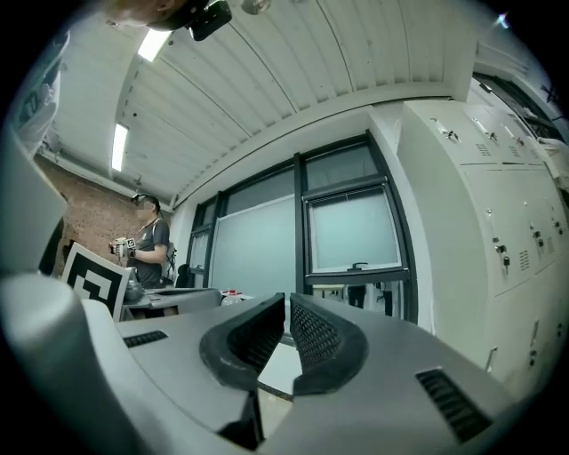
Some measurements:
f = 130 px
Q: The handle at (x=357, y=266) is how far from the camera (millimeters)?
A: 1010 mm
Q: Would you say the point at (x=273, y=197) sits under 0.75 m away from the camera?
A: No
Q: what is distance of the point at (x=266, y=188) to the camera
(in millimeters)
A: 1931 mm
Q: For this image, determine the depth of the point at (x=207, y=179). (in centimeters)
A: 214.0 cm
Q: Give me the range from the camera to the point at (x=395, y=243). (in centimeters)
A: 93.2 cm
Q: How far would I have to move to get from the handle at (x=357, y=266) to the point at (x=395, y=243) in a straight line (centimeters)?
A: 36.9 cm
